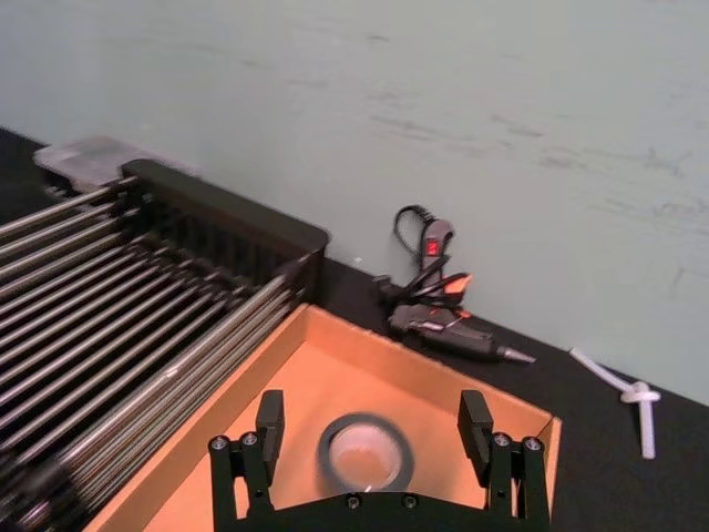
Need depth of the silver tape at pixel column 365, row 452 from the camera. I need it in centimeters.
Looks like 29.1 centimeters.

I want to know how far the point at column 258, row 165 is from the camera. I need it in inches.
Estimated at 17.9 inches.

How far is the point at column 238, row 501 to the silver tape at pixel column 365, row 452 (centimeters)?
About 8.4 centimeters.

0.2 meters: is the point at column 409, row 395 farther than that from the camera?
Yes.

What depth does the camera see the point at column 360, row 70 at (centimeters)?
Maybe 35.4 centimeters.

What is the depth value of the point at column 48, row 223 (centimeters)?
The point at column 48, row 223 sits about 35.7 centimeters away.

